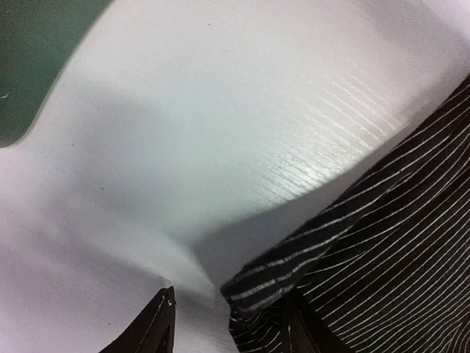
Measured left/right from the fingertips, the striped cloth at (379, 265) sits 6.7cm to the right.
